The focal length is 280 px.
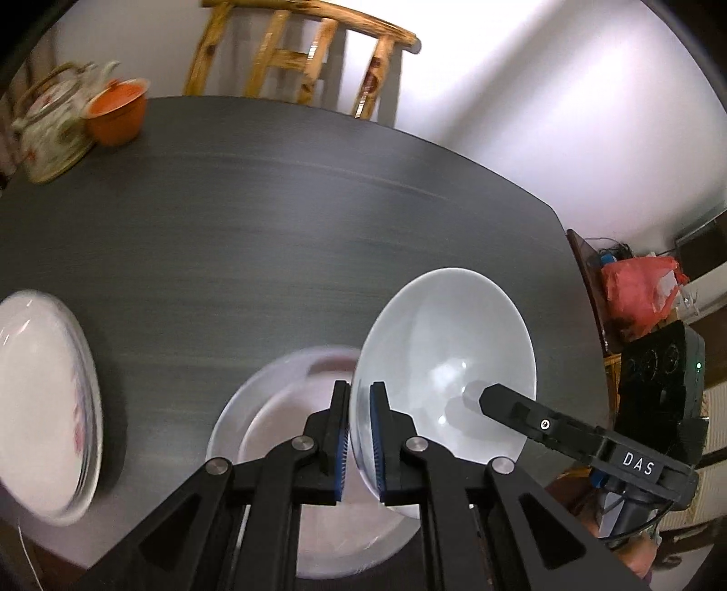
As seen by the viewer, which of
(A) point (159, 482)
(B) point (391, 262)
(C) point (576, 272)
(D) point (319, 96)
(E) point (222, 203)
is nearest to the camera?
(A) point (159, 482)

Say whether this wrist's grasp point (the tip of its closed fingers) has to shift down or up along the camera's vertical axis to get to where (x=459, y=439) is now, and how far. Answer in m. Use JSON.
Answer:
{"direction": "down", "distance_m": 0.036}

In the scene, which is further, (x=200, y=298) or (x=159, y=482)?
(x=200, y=298)

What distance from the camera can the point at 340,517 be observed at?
0.176 metres

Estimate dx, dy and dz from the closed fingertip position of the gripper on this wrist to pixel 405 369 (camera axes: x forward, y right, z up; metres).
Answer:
(0.007, 0.024, 0.006)

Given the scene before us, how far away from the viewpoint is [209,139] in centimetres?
24.9

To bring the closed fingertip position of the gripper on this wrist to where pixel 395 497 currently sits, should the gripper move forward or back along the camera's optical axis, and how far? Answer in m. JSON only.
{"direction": "back", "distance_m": 0.069}

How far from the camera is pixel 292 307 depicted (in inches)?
8.86

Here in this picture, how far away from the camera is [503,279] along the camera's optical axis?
35.7 cm

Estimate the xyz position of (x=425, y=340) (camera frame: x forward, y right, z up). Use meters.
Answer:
(0.140, 0.034, -0.014)

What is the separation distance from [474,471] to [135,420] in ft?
0.703

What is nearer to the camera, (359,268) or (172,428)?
(172,428)

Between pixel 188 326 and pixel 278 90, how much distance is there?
1.644 ft

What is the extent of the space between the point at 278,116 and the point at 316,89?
0.251 m

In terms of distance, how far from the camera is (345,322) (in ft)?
0.783

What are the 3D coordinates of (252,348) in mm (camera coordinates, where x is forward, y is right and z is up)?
(201, -81, -27)

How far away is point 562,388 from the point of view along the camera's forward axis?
34.3cm

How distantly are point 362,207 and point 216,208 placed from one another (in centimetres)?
15.5

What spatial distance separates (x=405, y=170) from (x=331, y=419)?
364 mm

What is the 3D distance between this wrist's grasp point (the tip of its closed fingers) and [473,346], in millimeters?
67

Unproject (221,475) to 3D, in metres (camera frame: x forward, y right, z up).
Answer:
(0.058, -0.036, -0.043)

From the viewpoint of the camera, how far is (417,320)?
0.443ft

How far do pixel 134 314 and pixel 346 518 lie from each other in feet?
0.768

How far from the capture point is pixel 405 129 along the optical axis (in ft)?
1.811

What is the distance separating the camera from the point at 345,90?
453 millimetres

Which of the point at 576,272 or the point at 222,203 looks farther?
the point at 576,272

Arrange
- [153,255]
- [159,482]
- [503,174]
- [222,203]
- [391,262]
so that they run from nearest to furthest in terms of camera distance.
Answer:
[159,482], [153,255], [222,203], [391,262], [503,174]
